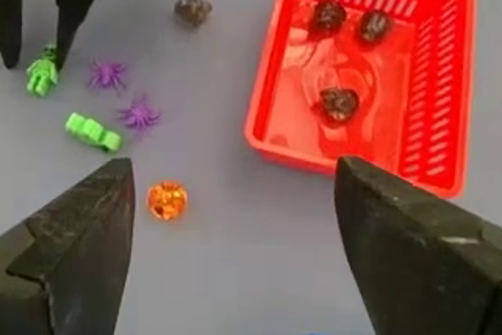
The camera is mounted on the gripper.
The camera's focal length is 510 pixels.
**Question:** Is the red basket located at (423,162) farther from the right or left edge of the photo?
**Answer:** left

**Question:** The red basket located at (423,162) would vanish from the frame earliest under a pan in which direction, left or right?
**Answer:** left

